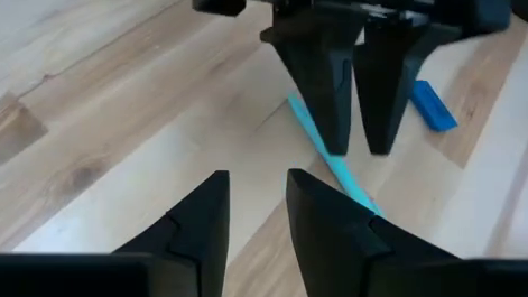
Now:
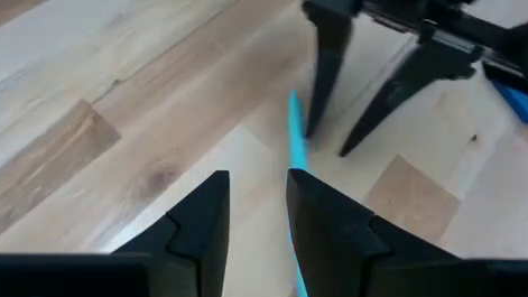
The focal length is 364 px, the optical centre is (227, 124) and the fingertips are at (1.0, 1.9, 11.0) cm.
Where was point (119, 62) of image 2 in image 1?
[52, 56]
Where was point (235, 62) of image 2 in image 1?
[172, 61]
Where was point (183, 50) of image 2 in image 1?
[120, 48]
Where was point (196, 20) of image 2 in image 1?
[135, 19]
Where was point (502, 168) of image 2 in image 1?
[411, 170]
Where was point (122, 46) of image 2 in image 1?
[57, 40]
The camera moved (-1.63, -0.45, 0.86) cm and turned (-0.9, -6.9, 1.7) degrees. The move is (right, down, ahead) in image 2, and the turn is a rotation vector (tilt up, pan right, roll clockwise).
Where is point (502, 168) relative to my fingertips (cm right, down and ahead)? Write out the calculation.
Match in image 1: (411, 170)
Lens distortion: small, but the parallax is too slight for a reliable depth
Estimated depth ≈ 23.8 cm
Right of the camera ≈ 18.2 cm
Down from the camera ≈ 2.9 cm
From the fingertips = (right, down, depth) − fingertips = (18.2, 2.9, 23.8) − (1.0, 1.9, 11.0) = (17.2, 1.0, 12.8) cm
Would closing now pinch that exact spot? no
